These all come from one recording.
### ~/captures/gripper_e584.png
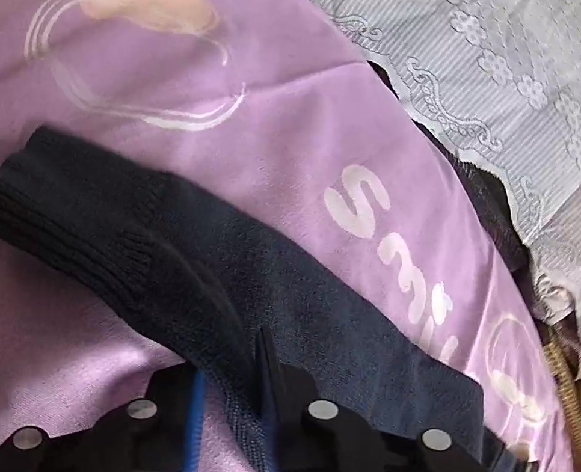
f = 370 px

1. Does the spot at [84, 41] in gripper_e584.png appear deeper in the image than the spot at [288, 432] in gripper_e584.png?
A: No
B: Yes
B
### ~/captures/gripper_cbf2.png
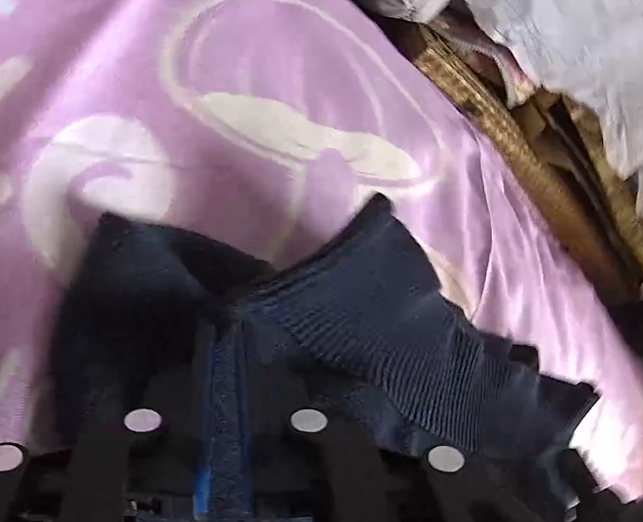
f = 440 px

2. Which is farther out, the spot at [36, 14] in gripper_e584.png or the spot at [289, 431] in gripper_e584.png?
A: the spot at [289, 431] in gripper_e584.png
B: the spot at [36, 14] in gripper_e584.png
B
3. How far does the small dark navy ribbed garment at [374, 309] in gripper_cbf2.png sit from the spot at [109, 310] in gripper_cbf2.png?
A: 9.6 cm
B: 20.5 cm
A
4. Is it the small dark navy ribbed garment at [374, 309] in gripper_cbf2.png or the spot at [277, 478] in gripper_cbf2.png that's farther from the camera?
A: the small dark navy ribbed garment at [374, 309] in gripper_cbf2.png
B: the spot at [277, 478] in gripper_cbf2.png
A
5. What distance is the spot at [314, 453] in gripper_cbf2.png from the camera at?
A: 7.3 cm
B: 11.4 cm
A
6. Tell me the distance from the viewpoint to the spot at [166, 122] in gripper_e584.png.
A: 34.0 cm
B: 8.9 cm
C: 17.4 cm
C
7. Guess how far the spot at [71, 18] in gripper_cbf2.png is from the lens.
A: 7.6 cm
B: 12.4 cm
B
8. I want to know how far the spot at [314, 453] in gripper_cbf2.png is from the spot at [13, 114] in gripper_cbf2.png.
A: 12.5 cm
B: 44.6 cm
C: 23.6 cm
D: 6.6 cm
A
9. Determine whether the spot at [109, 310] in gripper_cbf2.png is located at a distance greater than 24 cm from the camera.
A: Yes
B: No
B
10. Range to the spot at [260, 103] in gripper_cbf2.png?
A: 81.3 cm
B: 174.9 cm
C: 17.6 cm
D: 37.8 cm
C
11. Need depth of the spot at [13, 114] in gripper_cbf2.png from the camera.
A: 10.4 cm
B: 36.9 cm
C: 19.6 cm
A
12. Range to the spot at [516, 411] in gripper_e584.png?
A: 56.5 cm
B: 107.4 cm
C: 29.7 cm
C
